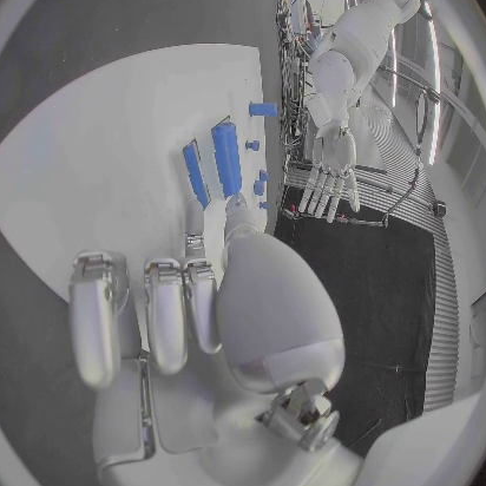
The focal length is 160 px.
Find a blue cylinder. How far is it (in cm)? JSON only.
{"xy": [228, 162], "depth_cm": 15.4}
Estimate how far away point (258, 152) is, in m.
0.309
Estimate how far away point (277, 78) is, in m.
0.395
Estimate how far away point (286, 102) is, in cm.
49.3
